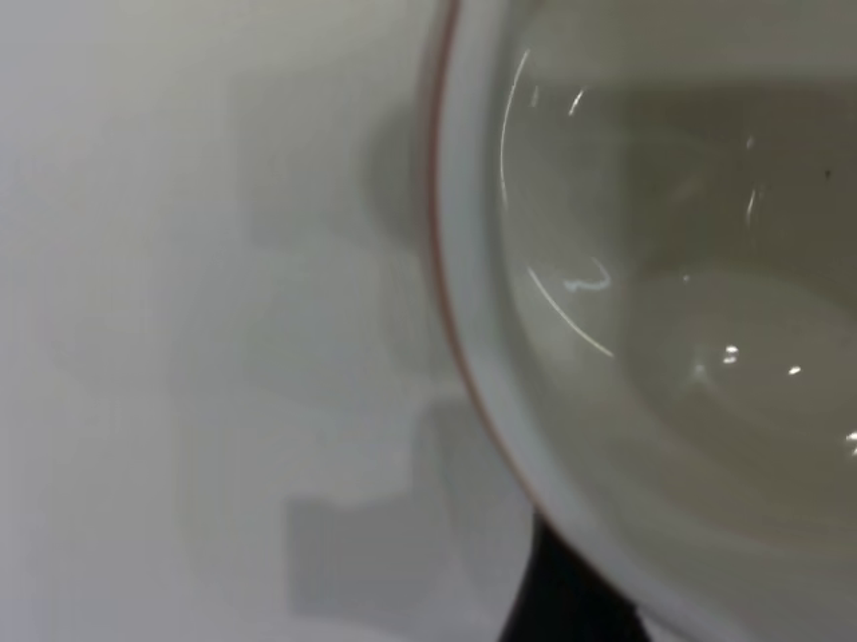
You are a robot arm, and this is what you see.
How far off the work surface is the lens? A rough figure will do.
It's 17 cm up.
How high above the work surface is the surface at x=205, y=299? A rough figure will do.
It's 0 cm up.
